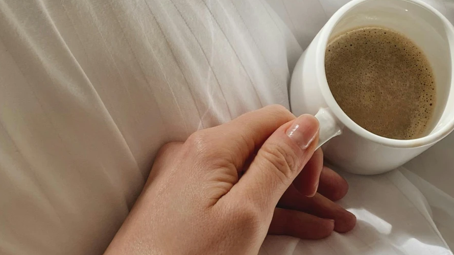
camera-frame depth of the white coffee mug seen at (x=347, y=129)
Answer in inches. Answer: 14.7
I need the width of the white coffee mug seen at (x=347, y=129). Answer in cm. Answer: 8.2
